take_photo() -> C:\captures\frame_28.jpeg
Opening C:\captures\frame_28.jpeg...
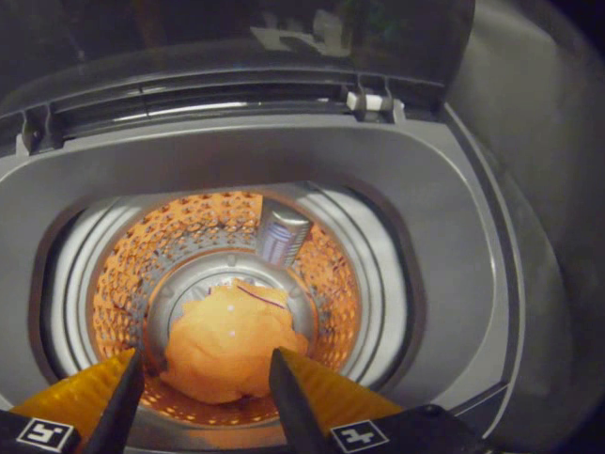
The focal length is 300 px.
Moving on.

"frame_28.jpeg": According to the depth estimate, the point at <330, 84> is 20 cm from the camera.
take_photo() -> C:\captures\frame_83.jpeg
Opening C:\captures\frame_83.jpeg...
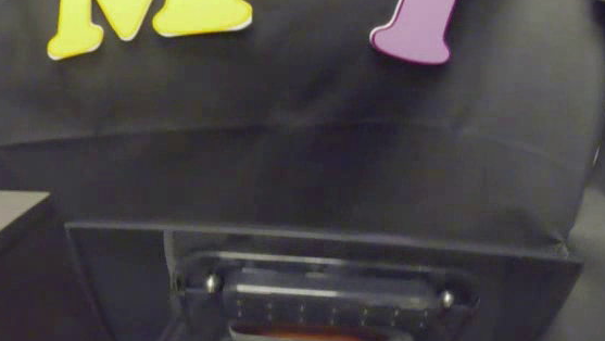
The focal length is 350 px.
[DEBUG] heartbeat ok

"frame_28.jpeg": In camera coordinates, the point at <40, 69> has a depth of 12 cm.
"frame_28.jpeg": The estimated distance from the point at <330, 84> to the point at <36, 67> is 21 cm.
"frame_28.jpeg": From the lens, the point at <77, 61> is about 13 cm away.
